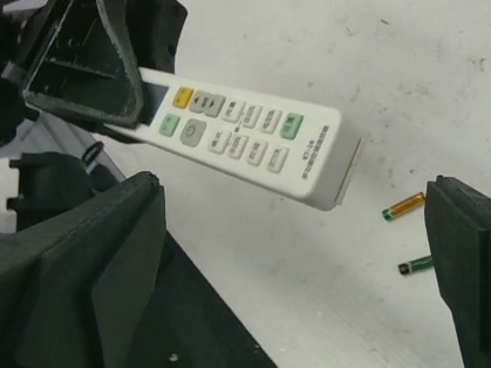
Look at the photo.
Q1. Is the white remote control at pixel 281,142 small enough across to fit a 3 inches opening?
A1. Yep

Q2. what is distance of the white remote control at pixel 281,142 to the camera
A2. 7.5 inches

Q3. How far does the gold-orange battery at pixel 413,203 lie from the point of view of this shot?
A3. 18.6 inches

